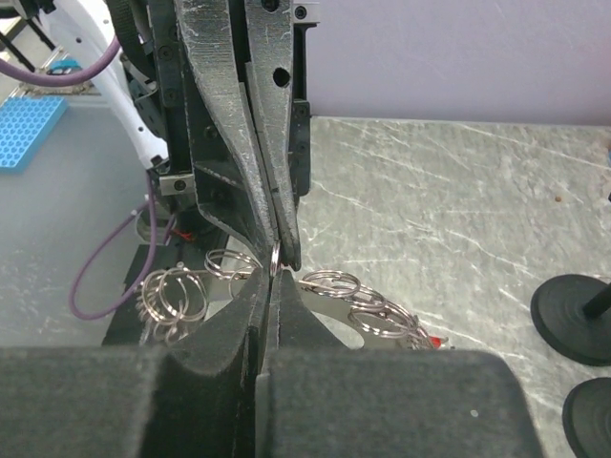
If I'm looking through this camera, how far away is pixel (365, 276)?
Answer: Close to 21.7 inches.
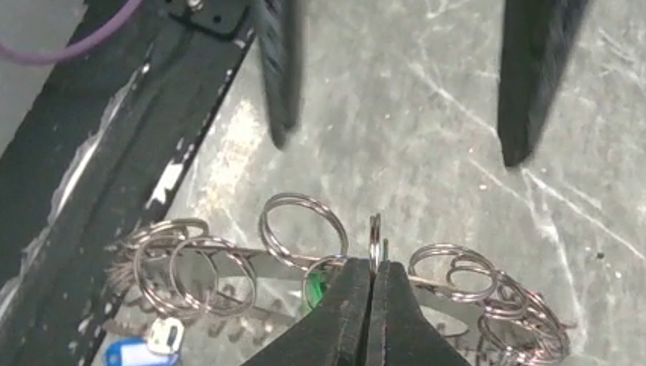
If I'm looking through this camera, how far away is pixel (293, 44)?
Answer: Close to 4.8 inches.
